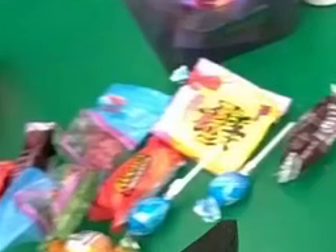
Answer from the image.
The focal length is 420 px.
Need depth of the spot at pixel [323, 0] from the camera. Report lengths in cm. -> 35.6 cm.
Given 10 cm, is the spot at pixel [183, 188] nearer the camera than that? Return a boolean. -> False
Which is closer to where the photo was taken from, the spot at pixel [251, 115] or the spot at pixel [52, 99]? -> The spot at pixel [251, 115].
